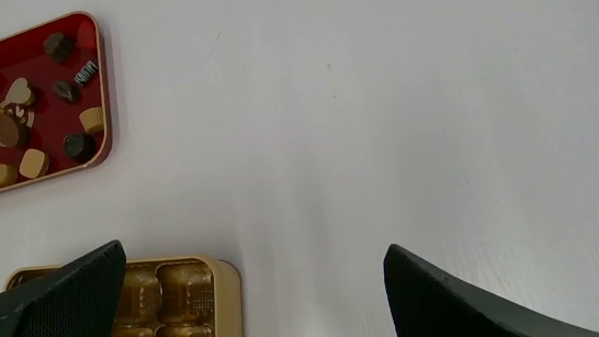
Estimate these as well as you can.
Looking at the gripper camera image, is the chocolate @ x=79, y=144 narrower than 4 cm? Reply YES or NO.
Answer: YES
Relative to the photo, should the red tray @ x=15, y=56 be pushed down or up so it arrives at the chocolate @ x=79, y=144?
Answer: down
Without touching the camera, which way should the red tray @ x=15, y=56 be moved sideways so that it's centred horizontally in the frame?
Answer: right
